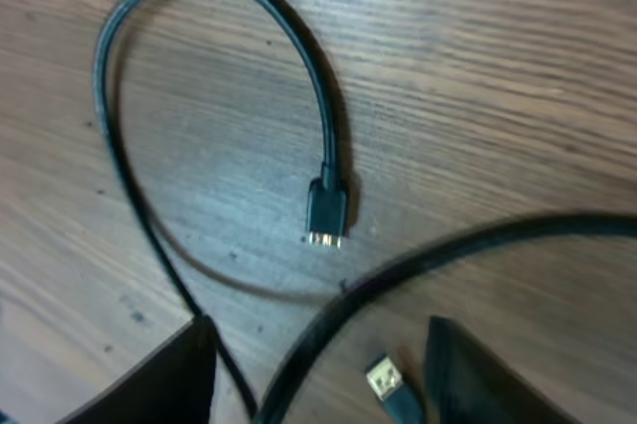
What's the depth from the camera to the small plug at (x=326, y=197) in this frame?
165 millimetres.

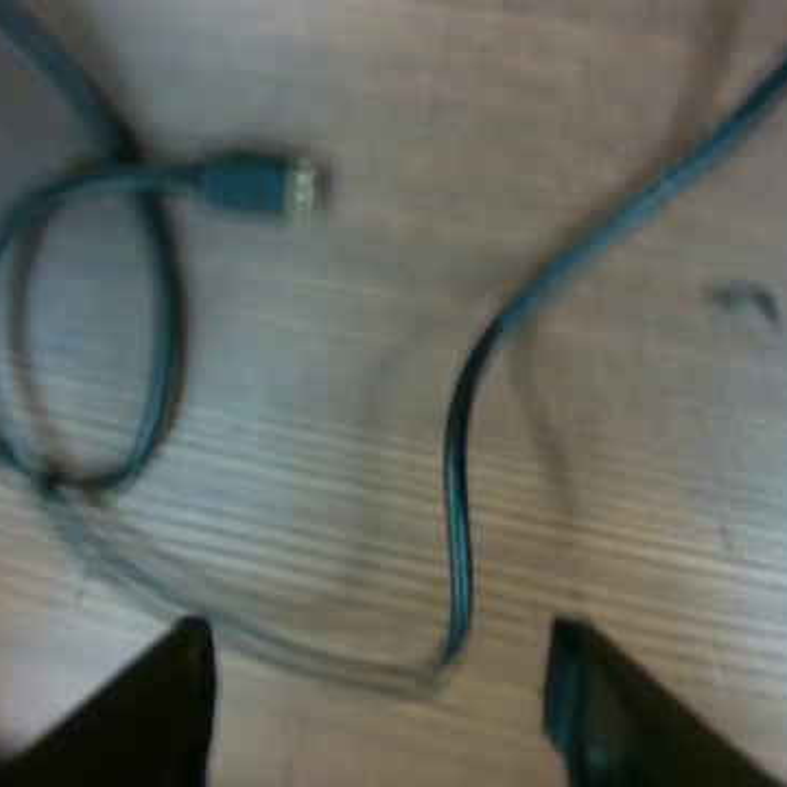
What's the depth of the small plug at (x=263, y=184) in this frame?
178 millimetres.

